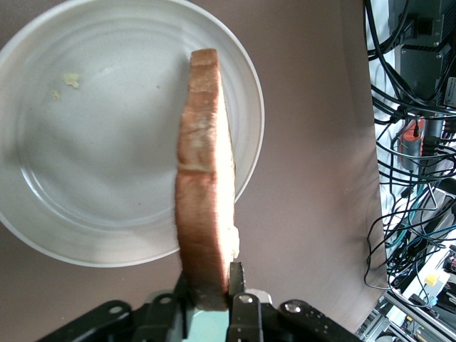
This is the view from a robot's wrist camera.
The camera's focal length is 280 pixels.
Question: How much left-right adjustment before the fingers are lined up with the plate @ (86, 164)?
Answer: 91 millimeters to the left

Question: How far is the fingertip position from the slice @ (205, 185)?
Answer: 92 millimeters

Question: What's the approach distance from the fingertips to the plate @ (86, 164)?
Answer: 36 millimeters

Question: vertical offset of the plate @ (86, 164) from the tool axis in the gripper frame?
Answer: 66 millimeters up

